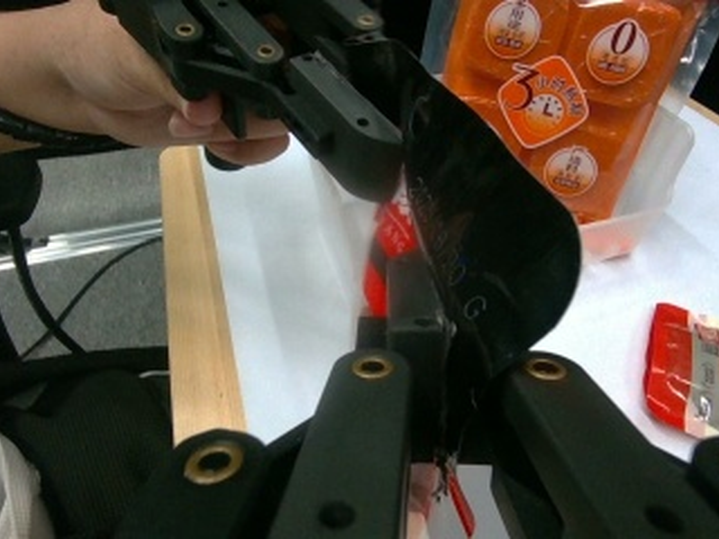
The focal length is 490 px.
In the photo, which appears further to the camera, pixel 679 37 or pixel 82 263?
pixel 82 263

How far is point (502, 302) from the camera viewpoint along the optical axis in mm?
76

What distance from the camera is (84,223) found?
140.4 centimetres

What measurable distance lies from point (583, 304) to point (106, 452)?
1.051ft

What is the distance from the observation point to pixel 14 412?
326 millimetres

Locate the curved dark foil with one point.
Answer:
(490, 236)

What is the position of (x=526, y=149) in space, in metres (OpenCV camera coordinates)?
(0.120, -0.086, 0.343)

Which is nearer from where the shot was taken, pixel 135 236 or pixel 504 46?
pixel 504 46

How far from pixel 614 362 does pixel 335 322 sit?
0.17 meters

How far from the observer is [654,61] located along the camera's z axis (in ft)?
0.98

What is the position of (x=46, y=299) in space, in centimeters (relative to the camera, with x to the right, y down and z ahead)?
(-75.7, 7.3, 120.9)

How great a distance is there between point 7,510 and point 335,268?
0.756 feet

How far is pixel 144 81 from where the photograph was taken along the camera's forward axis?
0.664 ft

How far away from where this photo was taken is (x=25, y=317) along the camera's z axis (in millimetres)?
1167

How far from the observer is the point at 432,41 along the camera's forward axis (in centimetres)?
34.5

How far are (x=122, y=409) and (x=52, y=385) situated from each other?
2.23 inches

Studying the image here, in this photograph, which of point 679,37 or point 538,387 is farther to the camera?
point 679,37

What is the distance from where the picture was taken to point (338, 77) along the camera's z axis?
0.447 ft
